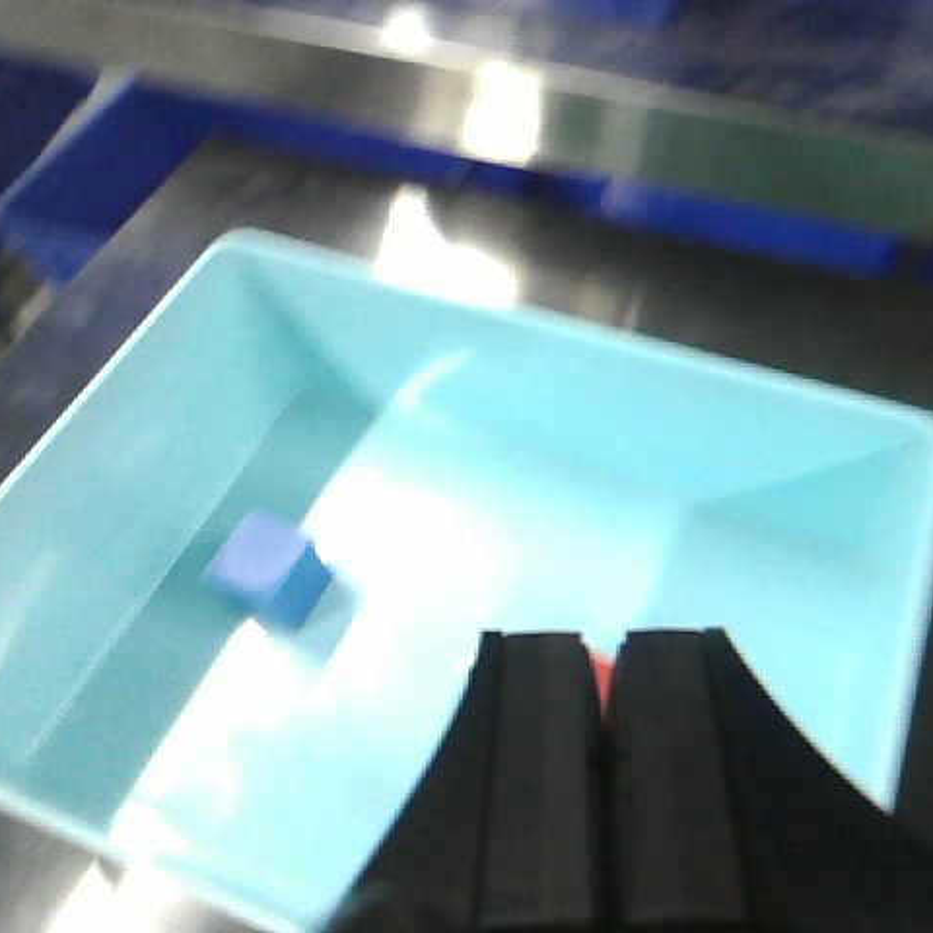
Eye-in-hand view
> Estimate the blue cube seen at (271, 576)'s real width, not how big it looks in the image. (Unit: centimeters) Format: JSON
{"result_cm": 5}
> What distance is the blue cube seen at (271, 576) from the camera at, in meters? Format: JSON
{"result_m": 0.39}
